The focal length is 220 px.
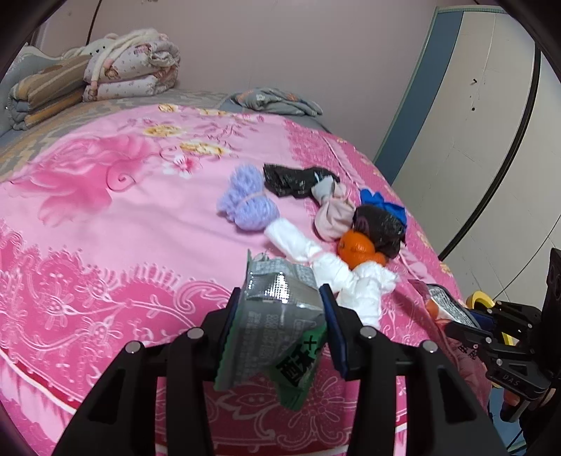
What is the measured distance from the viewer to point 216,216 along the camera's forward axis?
0.778 feet

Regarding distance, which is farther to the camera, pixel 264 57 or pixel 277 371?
pixel 264 57

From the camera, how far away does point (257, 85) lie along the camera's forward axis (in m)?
1.334

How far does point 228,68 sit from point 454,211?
1.786 m

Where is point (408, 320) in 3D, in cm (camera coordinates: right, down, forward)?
(13.2, 8.3, 18.3)

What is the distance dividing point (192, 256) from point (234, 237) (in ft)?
0.171

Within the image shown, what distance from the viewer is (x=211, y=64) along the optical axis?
46.60 inches

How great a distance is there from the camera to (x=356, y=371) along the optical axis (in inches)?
2.42

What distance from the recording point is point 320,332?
0.085m

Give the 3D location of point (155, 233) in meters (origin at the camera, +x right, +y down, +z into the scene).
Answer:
(-0.120, -0.005, 0.183)

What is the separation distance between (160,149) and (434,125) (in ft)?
5.039

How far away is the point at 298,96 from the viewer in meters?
1.152

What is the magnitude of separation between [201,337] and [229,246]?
13.4cm

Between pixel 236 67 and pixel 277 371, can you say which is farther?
pixel 236 67

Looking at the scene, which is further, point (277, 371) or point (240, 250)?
point (240, 250)

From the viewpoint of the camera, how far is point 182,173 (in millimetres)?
287

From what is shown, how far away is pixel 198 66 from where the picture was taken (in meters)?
1.181
